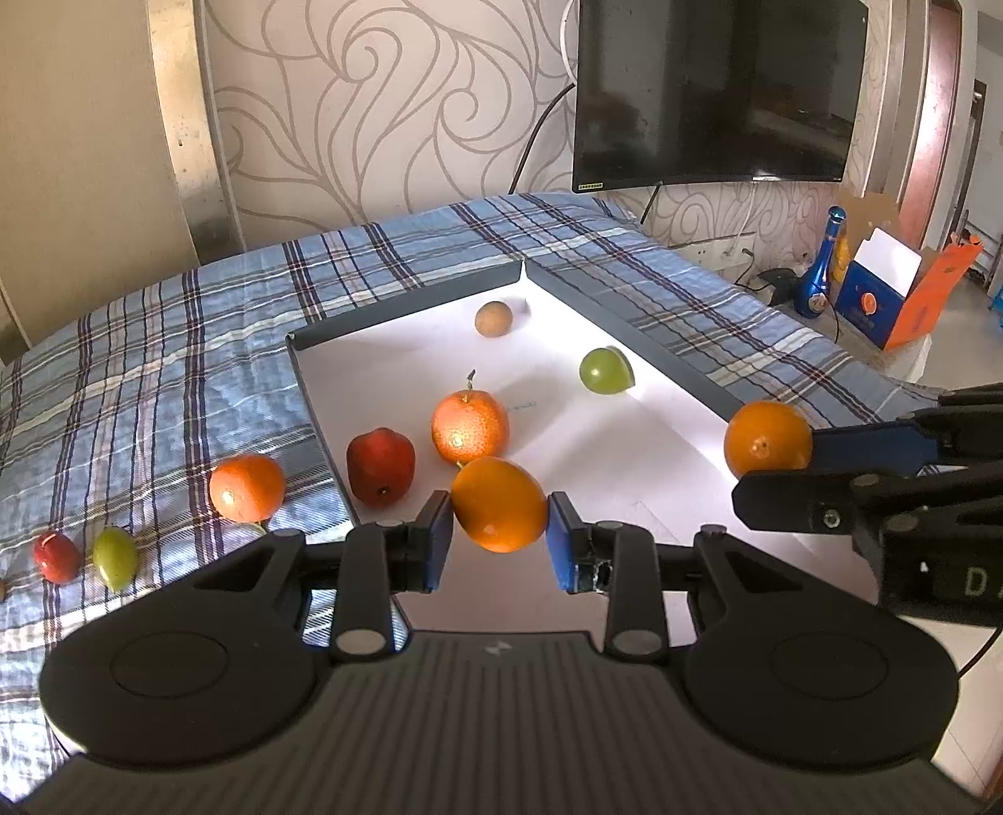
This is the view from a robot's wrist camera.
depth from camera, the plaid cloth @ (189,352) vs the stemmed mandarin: farther
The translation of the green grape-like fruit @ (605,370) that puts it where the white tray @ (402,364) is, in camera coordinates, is 4.8 inches to the left, 0.2 inches up and 1.4 inches forward.
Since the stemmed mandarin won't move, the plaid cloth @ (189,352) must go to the right in the image to meet it.
